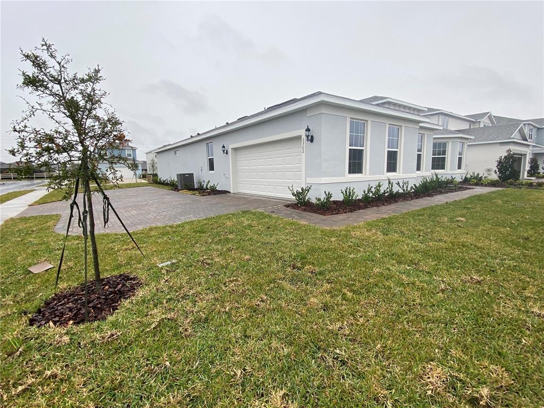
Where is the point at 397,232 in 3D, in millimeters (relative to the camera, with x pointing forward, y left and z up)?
(5027, -2628, -608)

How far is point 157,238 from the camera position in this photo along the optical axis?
5.02 meters

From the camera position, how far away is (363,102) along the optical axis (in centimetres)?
852

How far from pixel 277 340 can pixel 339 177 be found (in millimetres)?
7202

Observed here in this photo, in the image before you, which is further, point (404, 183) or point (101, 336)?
point (404, 183)

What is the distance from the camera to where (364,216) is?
6727 mm

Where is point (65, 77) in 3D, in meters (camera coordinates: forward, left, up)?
(2.47, 2.14, 1.30)

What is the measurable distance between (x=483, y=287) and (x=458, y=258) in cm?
88

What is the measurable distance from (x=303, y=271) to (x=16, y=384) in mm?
2802

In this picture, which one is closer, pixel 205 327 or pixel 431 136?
pixel 205 327

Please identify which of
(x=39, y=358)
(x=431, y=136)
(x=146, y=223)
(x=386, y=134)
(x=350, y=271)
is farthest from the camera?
(x=431, y=136)

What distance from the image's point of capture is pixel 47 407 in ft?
5.01

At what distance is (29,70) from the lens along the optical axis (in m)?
2.31

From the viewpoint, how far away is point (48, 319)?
2414 mm

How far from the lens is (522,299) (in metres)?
2.57

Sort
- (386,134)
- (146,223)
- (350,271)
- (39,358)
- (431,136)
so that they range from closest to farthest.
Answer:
(39,358) < (350,271) < (146,223) < (386,134) < (431,136)

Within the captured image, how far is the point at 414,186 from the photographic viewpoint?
37.5 feet

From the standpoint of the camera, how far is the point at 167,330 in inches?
88.0

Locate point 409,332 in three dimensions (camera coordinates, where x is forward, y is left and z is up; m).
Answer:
(2.12, -1.22, -1.14)

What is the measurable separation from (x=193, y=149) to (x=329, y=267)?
15.0m

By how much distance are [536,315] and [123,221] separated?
8.25 meters

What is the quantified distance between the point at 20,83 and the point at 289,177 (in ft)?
25.9

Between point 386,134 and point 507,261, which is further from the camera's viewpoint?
point 386,134
